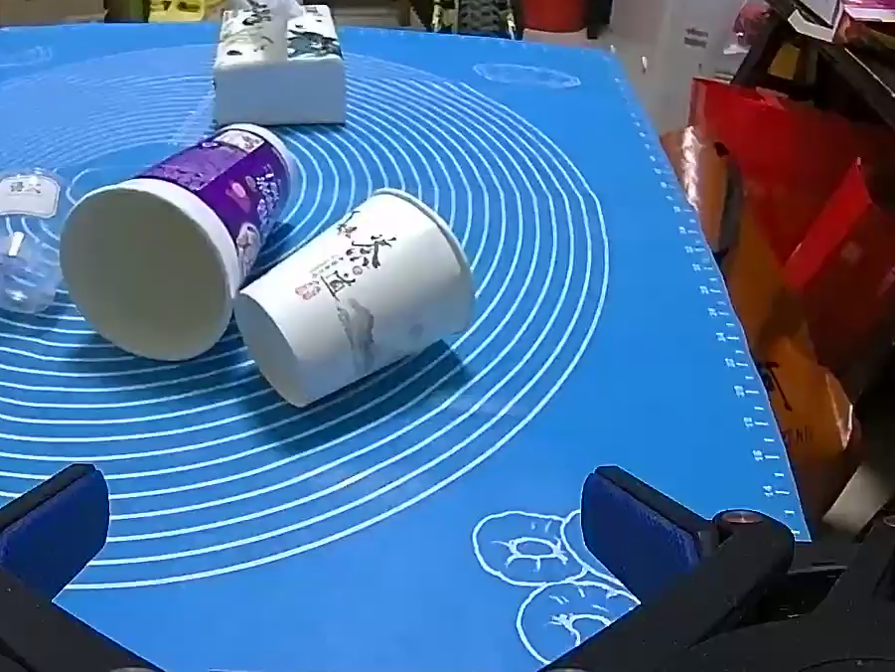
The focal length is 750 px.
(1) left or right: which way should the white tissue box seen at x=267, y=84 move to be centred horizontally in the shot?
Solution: right
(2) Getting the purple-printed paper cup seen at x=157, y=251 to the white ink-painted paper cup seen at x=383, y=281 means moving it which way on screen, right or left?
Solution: right
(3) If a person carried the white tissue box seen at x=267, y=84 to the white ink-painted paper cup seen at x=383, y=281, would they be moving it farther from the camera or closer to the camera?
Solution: closer
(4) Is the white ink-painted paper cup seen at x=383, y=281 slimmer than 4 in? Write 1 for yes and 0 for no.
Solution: 1
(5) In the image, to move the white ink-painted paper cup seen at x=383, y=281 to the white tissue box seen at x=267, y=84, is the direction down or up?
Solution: up
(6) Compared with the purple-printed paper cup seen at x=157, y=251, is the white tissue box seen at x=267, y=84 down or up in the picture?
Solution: up
